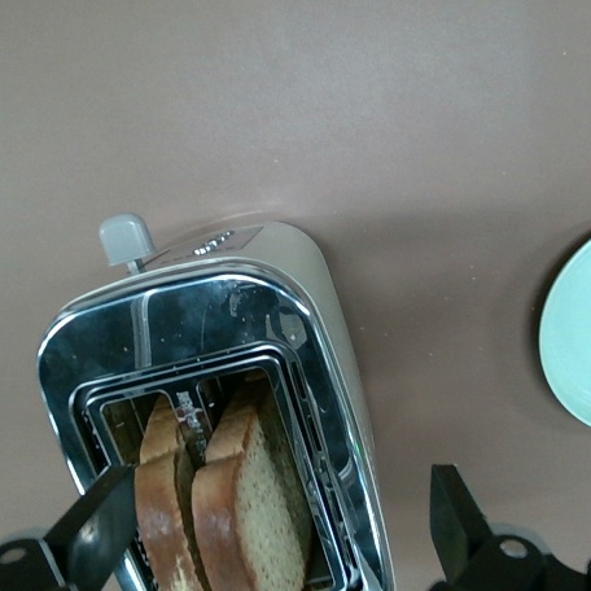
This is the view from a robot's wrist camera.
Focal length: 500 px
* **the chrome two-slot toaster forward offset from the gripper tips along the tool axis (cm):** 7.7
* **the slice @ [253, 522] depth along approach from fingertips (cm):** 6.7
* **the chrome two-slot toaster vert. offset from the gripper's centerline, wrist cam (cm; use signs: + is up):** 4.4
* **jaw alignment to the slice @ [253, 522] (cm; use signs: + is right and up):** (-2.0, -5.6)
